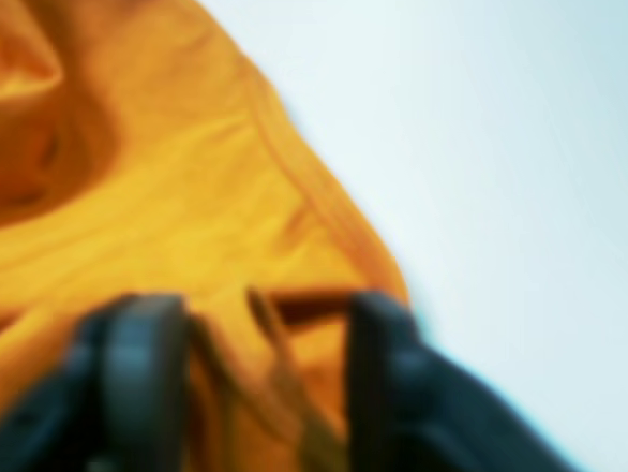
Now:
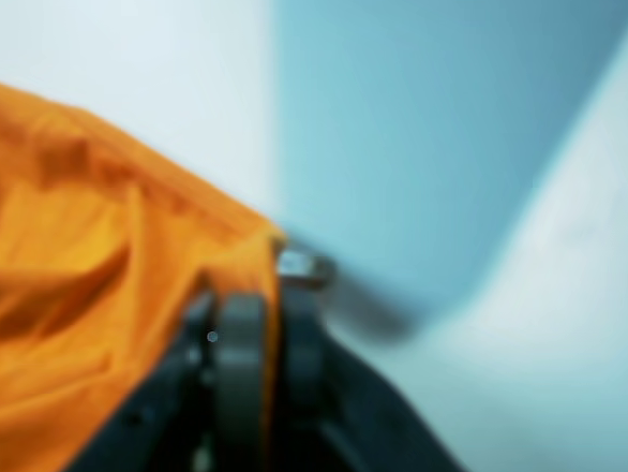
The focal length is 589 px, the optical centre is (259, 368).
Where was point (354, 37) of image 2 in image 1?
out of view
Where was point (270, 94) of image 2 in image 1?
out of view
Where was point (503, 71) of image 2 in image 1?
out of view
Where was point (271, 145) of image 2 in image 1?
out of view
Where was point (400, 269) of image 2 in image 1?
out of view
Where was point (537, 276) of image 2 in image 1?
out of view
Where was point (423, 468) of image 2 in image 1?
on the gripper
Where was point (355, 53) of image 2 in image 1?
out of view
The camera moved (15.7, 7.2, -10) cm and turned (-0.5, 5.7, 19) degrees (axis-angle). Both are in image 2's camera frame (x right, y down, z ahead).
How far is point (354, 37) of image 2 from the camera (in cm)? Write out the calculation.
Same point in image 1: out of view, so can't triangulate
Depth by eye ≈ 20.5 cm
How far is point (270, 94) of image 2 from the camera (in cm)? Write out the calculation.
Same point in image 1: out of view, so can't triangulate
Depth by eye ≈ 20.7 cm
